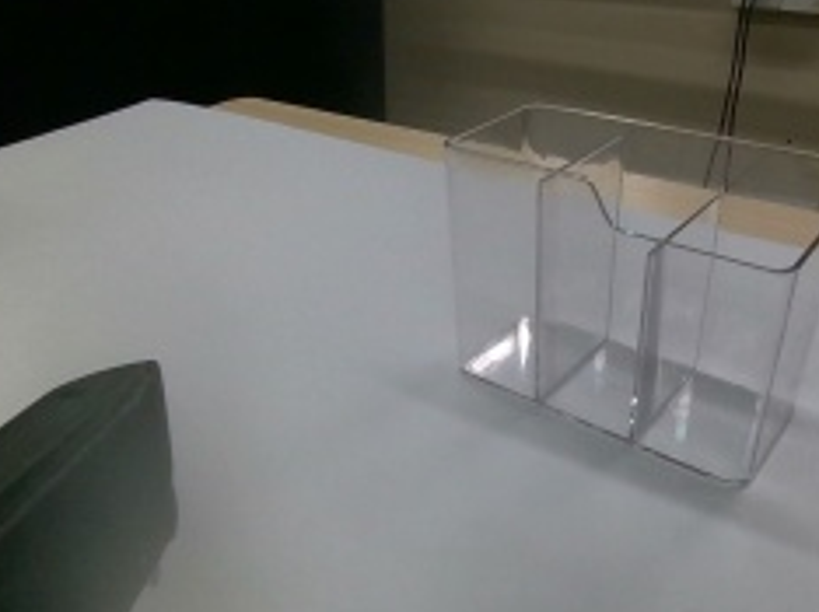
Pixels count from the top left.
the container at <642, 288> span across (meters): 0.128
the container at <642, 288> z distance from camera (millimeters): 246
